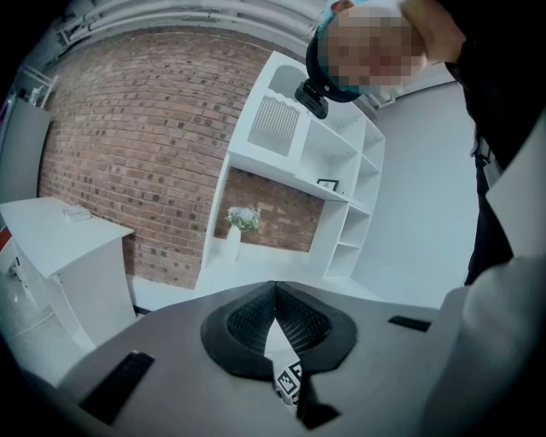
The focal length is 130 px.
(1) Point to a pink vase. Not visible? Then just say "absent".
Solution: absent
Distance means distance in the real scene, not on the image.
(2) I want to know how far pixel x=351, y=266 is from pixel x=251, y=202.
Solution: It comes to 865 mm.
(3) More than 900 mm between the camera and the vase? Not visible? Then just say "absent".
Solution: No.
